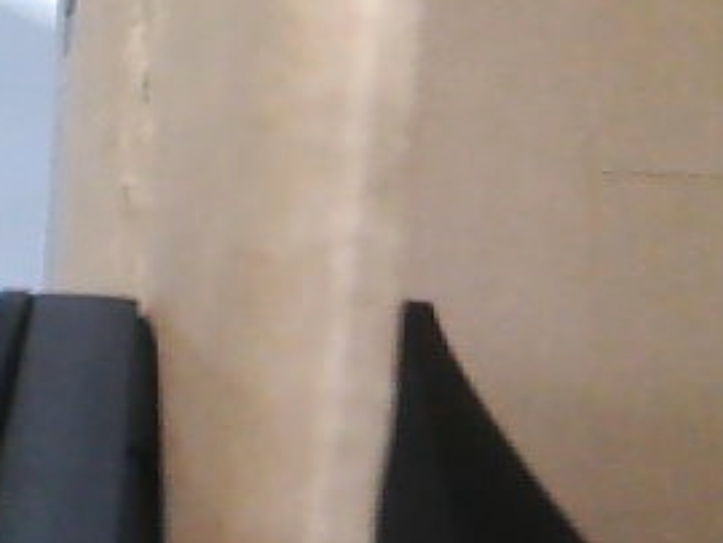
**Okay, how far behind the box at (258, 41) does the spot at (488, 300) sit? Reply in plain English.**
The extra depth of the spot at (488, 300) over the box at (258, 41) is 10.0 in.

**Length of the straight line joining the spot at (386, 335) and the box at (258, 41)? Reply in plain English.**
The vector from the spot at (386, 335) to the box at (258, 41) has a length of 0.9 in.

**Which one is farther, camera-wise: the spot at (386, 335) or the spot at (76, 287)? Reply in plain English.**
Given the spot at (386, 335) and the spot at (76, 287), the farther one from the lens is the spot at (76, 287).

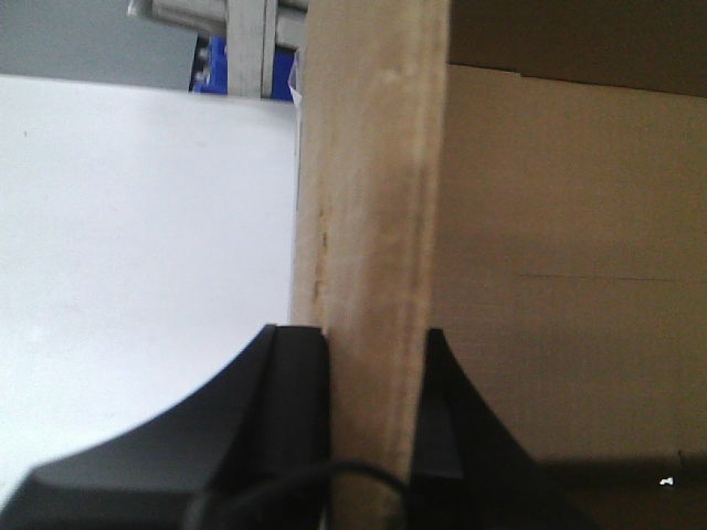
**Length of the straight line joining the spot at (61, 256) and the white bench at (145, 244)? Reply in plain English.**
The vector from the spot at (61, 256) to the white bench at (145, 244) has a length of 3.2 in.

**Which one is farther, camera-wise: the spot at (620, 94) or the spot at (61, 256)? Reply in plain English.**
Given the spot at (620, 94) and the spot at (61, 256), the farther one from the lens is the spot at (61, 256).

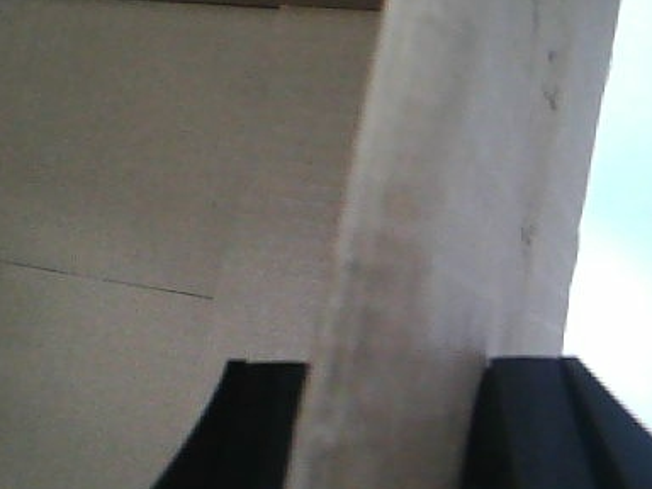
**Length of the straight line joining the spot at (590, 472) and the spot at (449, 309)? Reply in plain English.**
The vector from the spot at (590, 472) to the spot at (449, 309) has a length of 0.8 in.

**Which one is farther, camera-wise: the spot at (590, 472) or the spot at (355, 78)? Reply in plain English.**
Given the spot at (590, 472) and the spot at (355, 78), the farther one from the lens is the spot at (355, 78).

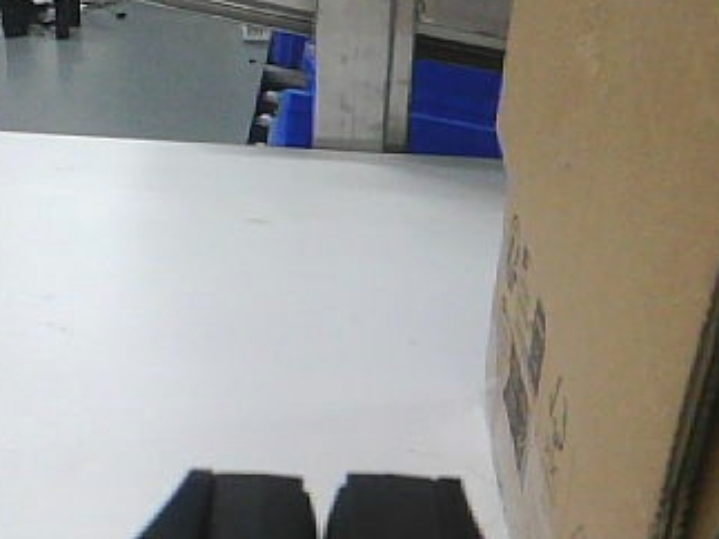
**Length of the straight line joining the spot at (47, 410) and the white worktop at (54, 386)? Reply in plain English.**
The vector from the spot at (47, 410) to the white worktop at (54, 386) has a length of 0.8 in.

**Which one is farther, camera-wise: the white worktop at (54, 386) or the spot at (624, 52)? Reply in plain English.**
Given the white worktop at (54, 386) and the spot at (624, 52), the farther one from the lens is the white worktop at (54, 386).

